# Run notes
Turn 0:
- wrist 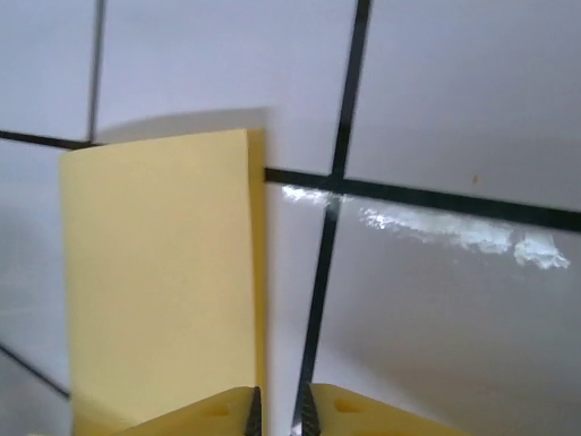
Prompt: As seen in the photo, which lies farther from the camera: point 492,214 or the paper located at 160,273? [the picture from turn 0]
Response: paper located at 160,273

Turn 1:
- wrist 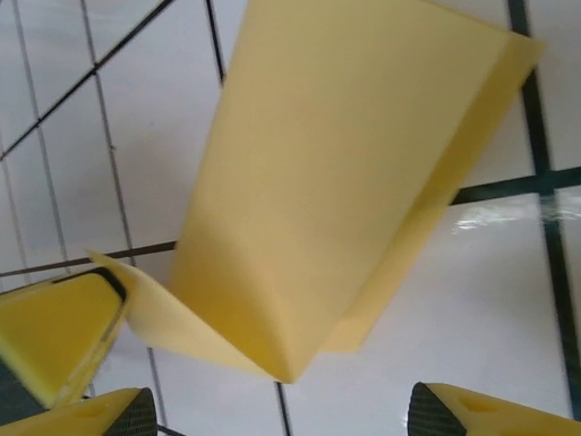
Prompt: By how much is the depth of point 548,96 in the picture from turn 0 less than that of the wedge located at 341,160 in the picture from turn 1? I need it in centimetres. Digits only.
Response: 5.1

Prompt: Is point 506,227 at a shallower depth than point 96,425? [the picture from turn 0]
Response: Yes.

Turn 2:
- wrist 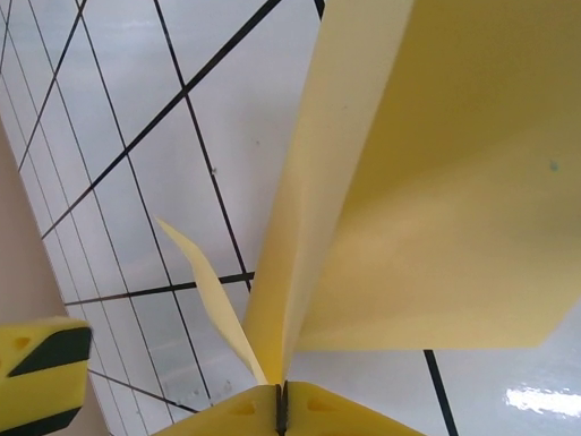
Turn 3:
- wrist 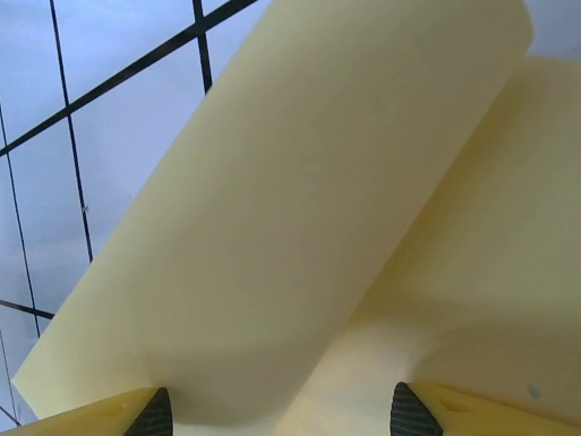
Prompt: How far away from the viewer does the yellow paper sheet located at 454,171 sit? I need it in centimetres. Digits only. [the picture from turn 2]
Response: 12.6

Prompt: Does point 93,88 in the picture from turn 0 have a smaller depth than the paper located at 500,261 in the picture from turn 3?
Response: No.

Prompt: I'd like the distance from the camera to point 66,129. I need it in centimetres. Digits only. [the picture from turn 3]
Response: 19.8

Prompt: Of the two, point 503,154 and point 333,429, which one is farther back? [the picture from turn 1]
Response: point 333,429

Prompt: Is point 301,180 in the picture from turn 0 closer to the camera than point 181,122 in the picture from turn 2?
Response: Yes.

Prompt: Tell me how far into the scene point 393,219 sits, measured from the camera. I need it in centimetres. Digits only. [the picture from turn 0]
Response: 9.9

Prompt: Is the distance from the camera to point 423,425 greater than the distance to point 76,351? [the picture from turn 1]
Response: No.

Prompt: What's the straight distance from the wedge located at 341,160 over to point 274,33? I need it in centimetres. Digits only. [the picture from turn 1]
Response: 4.8

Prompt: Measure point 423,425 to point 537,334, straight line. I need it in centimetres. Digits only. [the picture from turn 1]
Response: 4.1

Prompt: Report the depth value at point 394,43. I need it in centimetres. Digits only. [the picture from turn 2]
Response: 13.0

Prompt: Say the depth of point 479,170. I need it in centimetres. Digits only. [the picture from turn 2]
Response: 12.2

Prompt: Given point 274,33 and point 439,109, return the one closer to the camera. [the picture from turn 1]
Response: point 439,109

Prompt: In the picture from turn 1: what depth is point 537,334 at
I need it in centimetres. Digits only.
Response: 10.5

